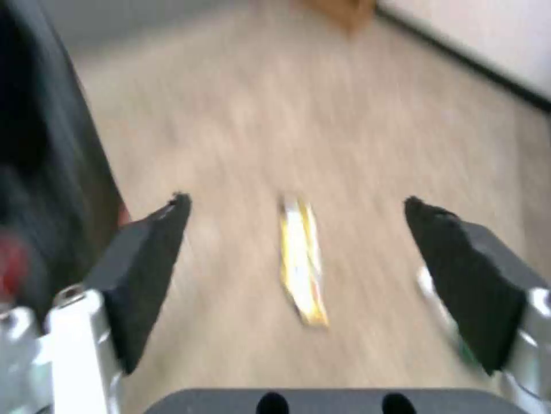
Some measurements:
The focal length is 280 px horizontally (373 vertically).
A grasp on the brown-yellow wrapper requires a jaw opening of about 8.3 cm.
